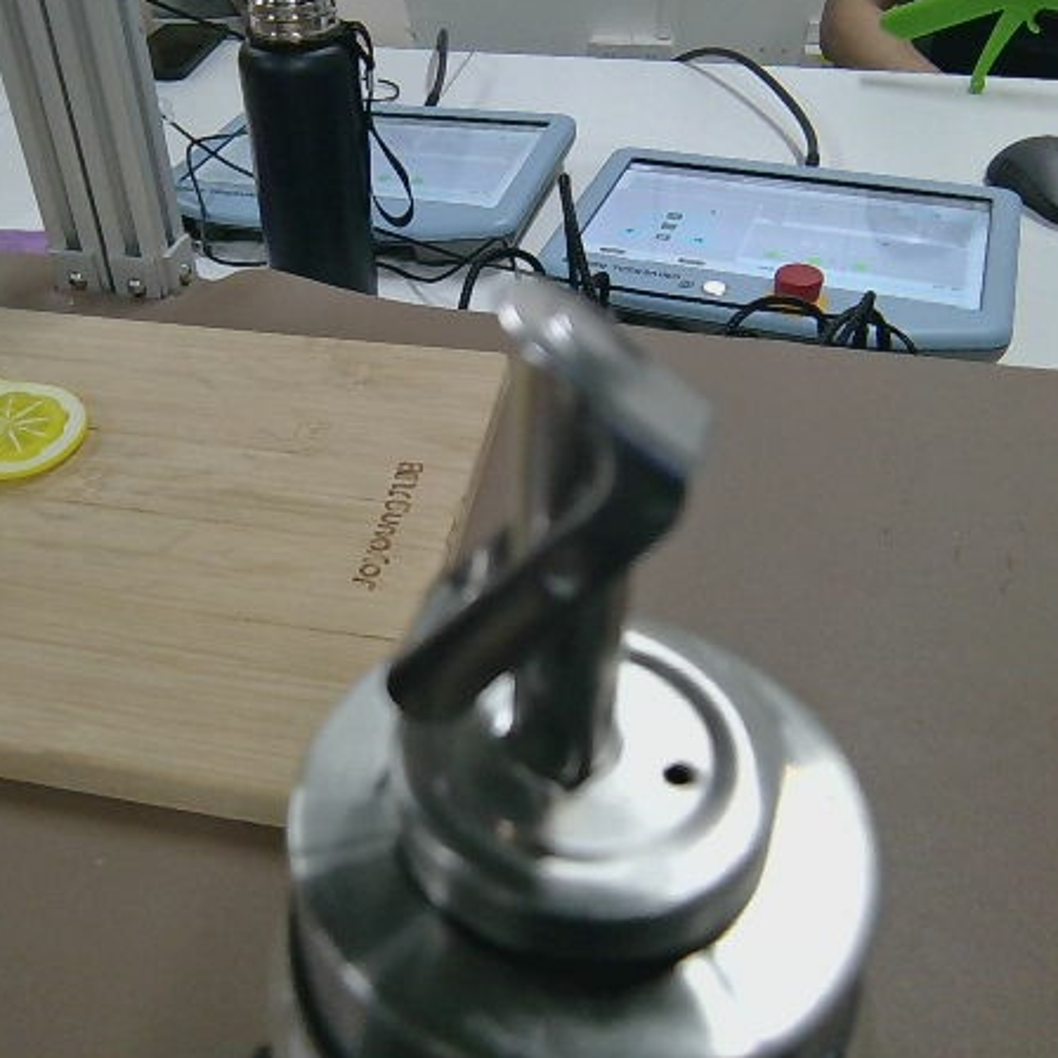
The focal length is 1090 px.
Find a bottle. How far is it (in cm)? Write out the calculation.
Pixel: (303, 74)
Edges: (248, 129), (363, 116)
Size in pixels = sqrt((363 - 248)**2 + (129 - 116)**2) = 116 px
Actual size ~ 6.8 cm
Depth = focal length * actual size / size in pixels = 1090 * 6.8 / 116 = 63.9 cm
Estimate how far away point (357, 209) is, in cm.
67.7
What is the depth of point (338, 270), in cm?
68.8
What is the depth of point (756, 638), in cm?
36.9
